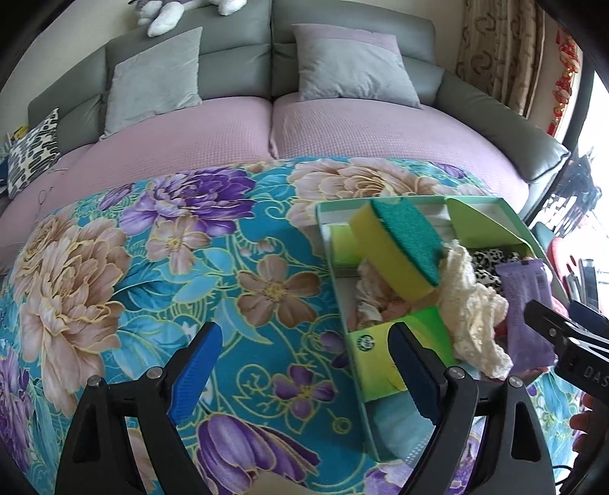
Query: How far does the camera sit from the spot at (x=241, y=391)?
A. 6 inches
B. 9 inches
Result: A.
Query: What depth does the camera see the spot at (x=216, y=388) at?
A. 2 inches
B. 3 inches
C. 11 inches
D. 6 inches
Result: D.
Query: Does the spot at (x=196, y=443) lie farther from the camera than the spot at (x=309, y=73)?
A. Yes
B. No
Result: B.
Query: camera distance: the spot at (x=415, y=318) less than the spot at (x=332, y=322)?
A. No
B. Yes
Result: B.
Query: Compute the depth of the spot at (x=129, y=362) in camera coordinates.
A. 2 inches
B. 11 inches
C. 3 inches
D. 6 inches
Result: D.
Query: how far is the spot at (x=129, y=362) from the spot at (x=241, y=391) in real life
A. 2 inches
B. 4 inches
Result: B.
